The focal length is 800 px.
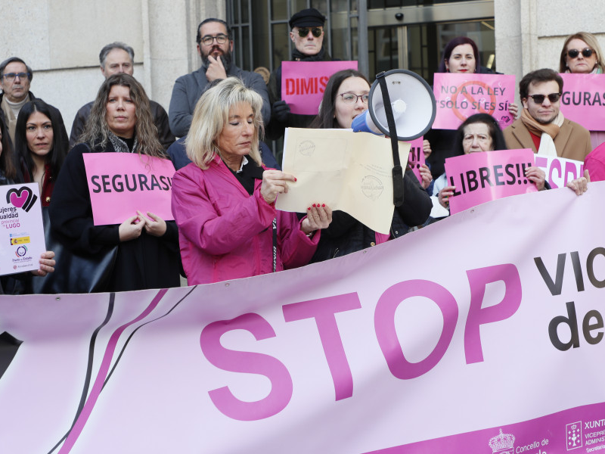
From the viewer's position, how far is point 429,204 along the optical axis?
351 centimetres

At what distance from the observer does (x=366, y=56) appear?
706cm

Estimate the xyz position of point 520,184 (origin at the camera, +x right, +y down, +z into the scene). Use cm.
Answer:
(107, -21, 393)

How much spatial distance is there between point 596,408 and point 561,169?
4.91 ft

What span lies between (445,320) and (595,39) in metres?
3.43

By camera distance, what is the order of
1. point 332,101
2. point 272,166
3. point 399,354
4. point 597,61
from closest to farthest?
point 399,354 < point 332,101 < point 272,166 < point 597,61

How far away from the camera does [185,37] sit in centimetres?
758

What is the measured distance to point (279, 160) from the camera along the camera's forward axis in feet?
27.0

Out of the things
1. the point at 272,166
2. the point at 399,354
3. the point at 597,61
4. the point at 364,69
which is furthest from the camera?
the point at 364,69

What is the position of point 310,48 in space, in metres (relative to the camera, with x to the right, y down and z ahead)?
(0.05, -1.21, 5.40)

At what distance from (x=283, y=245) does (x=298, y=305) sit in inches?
22.9

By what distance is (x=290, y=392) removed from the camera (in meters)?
2.89

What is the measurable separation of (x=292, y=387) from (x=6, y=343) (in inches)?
39.4

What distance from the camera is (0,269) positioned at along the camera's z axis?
3.64 meters

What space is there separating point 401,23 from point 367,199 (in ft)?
18.9

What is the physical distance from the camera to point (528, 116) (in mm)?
4926

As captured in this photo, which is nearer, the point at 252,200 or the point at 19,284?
the point at 252,200

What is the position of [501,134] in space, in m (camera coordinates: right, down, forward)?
(1.14, -0.53, 4.56)

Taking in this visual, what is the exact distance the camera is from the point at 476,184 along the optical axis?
396 cm

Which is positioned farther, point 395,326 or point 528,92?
point 528,92

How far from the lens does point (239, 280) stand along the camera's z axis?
288 centimetres

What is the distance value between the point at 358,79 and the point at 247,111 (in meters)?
0.71

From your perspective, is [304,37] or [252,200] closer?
[252,200]
